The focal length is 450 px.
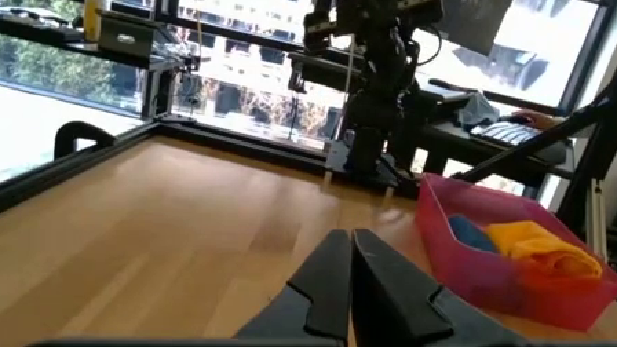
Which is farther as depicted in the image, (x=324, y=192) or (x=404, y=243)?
(x=324, y=192)

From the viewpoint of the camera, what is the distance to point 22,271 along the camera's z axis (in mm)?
372

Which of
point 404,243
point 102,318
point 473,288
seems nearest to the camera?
point 102,318

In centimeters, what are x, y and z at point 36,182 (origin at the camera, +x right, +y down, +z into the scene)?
(-30.8, 1.0, 50.2)

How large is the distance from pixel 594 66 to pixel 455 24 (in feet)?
8.796

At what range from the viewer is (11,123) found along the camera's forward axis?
3.315 meters

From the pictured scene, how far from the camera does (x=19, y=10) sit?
2.301 m

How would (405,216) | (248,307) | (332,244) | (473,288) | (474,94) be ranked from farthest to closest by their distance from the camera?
(474,94) > (405,216) > (473,288) > (248,307) > (332,244)

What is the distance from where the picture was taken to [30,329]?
0.315 m

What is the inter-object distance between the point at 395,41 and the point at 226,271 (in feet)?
1.283

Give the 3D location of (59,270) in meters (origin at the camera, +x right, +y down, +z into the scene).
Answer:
(-0.216, 0.084, 0.385)

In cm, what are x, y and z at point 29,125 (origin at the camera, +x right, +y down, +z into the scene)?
(-210.9, -36.0, 334.7)

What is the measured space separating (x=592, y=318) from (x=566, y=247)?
0.083 metres

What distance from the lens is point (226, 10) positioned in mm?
3305

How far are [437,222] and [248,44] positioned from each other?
301.2 cm

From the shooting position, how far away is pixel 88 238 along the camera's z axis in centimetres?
44.2

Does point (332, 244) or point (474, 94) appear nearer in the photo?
point (332, 244)

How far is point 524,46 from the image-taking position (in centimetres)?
330.1

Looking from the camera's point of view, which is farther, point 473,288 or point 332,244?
point 473,288

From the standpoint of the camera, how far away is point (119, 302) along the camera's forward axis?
0.365 m

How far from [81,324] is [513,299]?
0.418m

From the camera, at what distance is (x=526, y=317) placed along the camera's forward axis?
1.597 ft

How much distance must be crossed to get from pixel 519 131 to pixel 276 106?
7.871 ft
